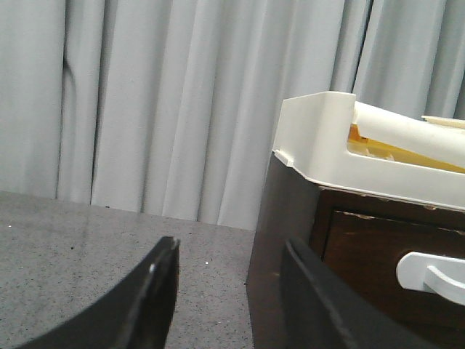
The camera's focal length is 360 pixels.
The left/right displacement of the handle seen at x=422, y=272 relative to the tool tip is 0.14 m to the right.
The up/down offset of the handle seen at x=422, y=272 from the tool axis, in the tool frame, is 0.10 m down.
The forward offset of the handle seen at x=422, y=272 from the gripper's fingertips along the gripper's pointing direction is 0.12 m.
